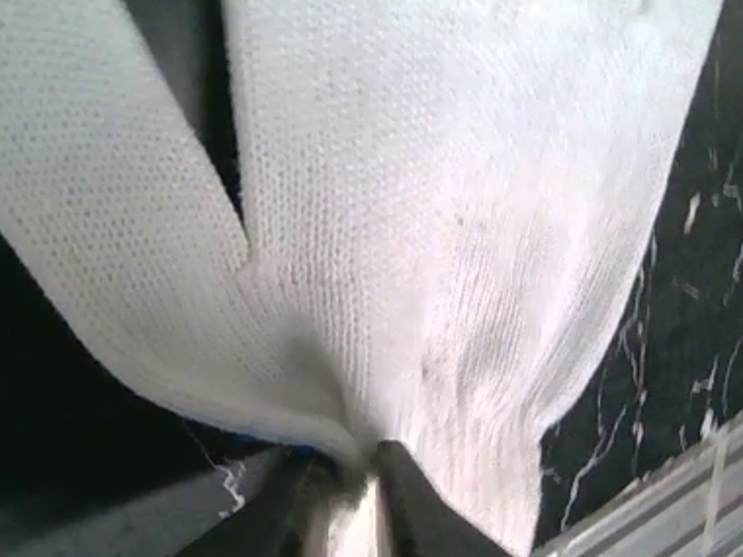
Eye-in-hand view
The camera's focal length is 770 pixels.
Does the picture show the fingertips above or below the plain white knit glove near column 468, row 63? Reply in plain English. The fingertips appear below the plain white knit glove near column 468, row 63 in the picture.
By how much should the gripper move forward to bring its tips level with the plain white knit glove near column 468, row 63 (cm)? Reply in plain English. I'd say 4.2 cm.
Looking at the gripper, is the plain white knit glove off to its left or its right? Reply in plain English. My answer: right.
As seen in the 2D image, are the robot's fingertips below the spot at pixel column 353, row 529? No.
